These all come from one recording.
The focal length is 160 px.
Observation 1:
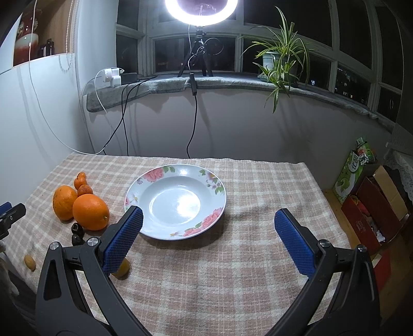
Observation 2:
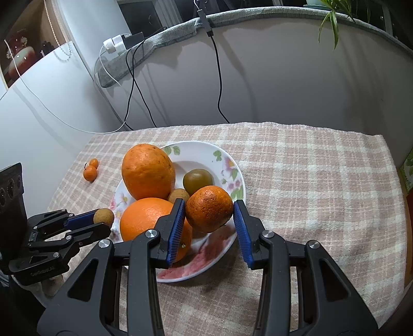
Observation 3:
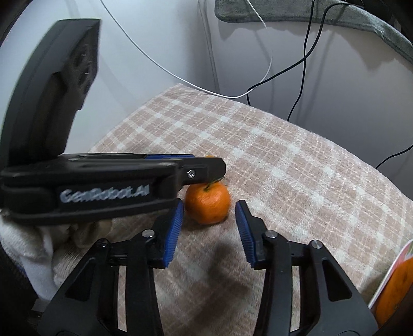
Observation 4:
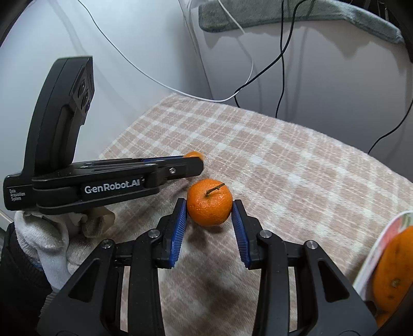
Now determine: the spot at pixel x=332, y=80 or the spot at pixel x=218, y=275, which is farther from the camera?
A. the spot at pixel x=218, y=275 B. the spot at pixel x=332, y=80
B. the spot at pixel x=332, y=80
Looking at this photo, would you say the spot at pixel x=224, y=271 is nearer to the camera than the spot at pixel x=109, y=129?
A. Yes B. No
A. Yes
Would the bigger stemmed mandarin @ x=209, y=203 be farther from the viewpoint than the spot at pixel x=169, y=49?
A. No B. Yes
A. No
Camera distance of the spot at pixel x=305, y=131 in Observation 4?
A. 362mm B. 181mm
B. 181mm
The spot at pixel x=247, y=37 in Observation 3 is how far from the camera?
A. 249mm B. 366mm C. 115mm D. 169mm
A. 249mm
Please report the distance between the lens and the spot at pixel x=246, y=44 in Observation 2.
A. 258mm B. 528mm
A. 258mm
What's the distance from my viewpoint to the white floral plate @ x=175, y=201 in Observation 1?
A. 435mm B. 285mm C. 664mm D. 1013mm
B. 285mm
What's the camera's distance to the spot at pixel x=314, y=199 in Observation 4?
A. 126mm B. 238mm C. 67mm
A. 126mm
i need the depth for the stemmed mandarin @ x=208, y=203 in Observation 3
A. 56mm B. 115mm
B. 115mm
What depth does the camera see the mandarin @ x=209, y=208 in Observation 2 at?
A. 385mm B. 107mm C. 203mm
B. 107mm
